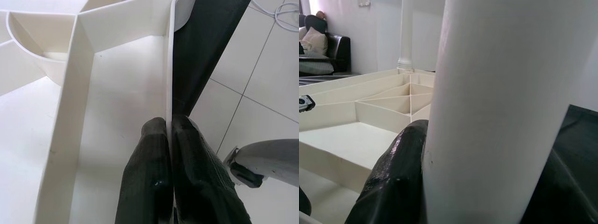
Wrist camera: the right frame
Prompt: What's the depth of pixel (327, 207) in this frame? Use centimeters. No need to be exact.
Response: 19 cm

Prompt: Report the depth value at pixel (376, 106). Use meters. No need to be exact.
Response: 0.31 m

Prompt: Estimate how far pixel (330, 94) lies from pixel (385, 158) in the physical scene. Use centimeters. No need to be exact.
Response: 31 cm

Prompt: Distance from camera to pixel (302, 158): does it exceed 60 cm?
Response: no

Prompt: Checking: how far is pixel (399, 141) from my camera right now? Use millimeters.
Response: 67 mm

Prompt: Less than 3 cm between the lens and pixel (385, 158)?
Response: no

